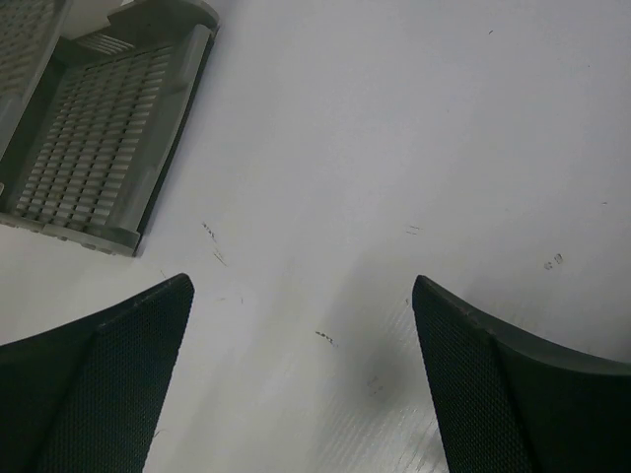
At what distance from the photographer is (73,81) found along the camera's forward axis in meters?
0.500

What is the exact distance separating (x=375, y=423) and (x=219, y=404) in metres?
0.101

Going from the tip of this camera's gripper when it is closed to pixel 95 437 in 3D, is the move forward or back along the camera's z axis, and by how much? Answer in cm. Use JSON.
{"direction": "back", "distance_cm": 5.7}

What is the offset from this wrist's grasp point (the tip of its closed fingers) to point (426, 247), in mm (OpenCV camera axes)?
(63, -13, 49)

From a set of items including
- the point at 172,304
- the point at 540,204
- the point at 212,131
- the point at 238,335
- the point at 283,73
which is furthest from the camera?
the point at 212,131

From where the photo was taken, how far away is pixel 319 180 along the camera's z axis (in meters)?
0.247

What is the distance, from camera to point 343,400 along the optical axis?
19.7 centimetres

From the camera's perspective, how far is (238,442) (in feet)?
0.723

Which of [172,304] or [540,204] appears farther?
[540,204]

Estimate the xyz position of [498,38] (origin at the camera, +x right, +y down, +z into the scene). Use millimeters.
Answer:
(101, -112, 212)

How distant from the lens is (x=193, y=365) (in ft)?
0.837

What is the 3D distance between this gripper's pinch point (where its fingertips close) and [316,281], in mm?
77

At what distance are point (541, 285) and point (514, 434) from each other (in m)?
0.117

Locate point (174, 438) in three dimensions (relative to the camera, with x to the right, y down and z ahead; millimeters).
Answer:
(-90, 127, 245)

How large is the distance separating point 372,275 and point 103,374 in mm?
142

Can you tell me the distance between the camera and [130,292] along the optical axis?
12.33 inches

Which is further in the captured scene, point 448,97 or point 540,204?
point 448,97

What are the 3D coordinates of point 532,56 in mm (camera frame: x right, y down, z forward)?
(113, -96, 199)

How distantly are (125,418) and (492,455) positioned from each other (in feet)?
0.304

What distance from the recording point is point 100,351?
3.72 inches

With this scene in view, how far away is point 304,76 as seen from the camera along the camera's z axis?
0.284 m

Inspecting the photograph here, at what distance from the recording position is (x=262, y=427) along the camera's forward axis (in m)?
0.215

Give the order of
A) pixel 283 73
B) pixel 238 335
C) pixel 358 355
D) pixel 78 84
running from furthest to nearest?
pixel 78 84 > pixel 283 73 > pixel 238 335 > pixel 358 355

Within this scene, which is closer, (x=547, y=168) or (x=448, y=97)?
(x=547, y=168)

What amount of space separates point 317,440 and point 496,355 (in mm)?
149

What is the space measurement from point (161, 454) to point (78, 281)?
19.4 cm

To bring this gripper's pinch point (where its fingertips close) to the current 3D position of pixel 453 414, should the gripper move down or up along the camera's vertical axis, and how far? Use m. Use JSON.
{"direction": "down", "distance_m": 0.030}
